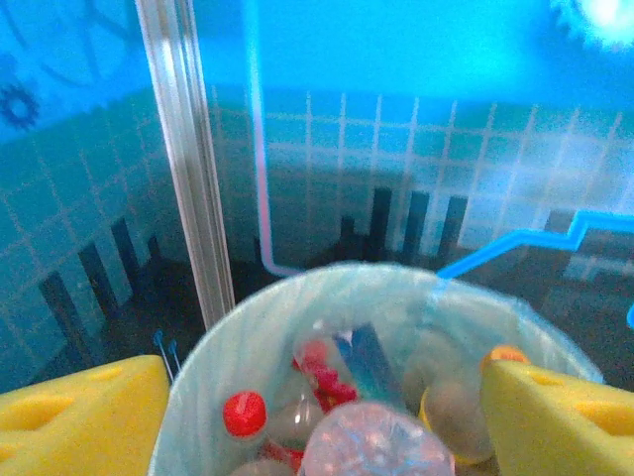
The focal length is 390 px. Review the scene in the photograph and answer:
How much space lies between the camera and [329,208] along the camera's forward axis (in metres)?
0.480

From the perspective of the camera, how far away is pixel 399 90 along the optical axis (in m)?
0.388

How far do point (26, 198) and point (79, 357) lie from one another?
15.6 cm

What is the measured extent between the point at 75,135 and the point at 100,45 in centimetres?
8.0

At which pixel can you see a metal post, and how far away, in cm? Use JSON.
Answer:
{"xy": [188, 169], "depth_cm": 45.4}

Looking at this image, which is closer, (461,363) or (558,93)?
(461,363)

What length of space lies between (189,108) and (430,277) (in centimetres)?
31.0

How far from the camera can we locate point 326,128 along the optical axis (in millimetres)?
425

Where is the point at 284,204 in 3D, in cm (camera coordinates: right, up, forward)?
(-4.1, 4.1, 49.1)

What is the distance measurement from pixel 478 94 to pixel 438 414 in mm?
294

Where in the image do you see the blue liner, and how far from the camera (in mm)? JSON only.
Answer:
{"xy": [248, 337], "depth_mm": 293}

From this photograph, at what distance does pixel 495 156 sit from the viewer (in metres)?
0.402

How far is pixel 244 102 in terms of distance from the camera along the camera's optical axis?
427 millimetres

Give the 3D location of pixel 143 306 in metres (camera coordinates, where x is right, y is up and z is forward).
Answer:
(-0.197, -0.078, 0.434)

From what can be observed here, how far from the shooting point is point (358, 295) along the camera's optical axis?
33.1cm

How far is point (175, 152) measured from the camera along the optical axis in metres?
0.436

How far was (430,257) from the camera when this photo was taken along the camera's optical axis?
19.16 inches

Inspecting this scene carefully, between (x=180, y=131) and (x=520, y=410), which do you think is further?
(x=180, y=131)

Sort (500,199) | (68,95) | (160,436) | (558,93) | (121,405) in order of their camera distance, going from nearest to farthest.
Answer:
1. (121,405)
2. (160,436)
3. (68,95)
4. (558,93)
5. (500,199)
